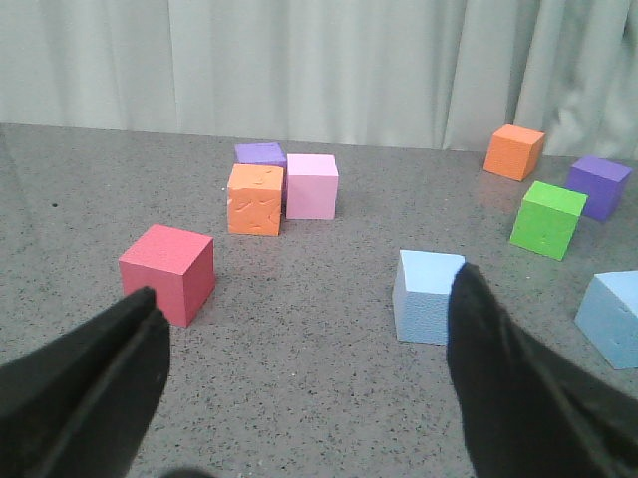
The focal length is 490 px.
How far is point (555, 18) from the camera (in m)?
0.71
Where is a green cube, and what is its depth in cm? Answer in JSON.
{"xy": [550, 211], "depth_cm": 54.7}
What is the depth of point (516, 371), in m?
0.08
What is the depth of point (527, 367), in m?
0.08
